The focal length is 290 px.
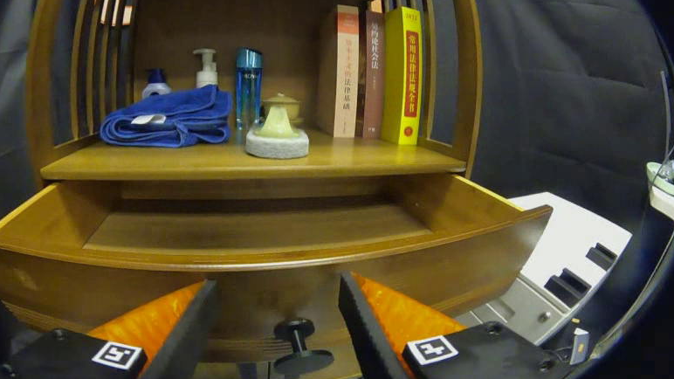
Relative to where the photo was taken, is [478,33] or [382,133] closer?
[478,33]

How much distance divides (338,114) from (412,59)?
0.585 ft

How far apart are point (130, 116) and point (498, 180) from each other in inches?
55.11

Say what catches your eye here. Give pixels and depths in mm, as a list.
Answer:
- white pump bottle (207, 71): 502 mm
- tall blue bottle (248, 86): 529 mm
- folded blue towel (168, 118): 338 mm
- small blue-capped bottle (155, 82): 464 mm
- countertop (386, 161): 363 mm

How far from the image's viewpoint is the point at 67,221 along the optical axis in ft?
0.727

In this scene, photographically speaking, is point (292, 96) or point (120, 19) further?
point (292, 96)

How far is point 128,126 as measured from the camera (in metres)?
0.312

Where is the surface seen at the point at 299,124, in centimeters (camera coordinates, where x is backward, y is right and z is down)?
(-62.3, -8.0, -16.7)

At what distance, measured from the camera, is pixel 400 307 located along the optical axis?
4.71 inches

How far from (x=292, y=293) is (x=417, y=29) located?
0.502m

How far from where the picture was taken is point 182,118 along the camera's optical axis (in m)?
0.343

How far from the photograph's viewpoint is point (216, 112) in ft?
1.261

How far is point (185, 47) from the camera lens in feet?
1.600

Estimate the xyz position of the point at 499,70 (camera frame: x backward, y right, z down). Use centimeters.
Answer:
(-102.4, 77.6, -57.1)

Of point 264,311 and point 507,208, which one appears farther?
point 507,208

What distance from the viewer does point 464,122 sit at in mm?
378

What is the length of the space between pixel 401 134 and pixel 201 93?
34.5 centimetres

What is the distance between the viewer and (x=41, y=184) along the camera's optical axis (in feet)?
0.625
